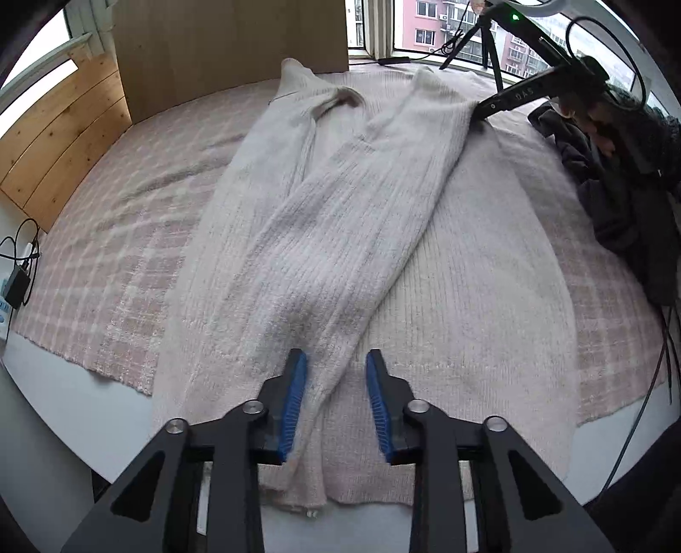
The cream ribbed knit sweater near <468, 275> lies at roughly 14 centimeters from the camera.
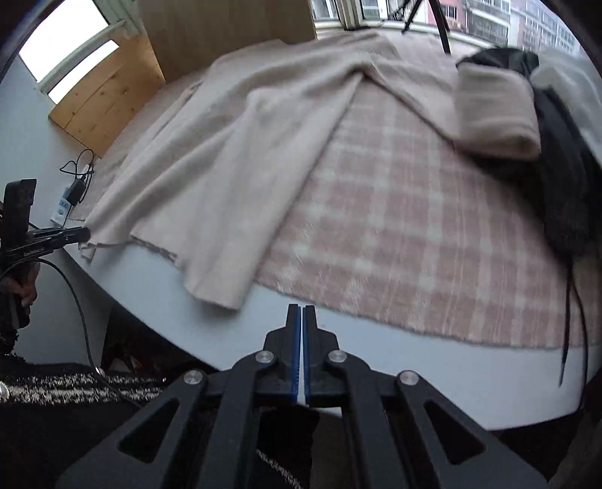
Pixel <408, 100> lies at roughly 23 centimeters from the camera.
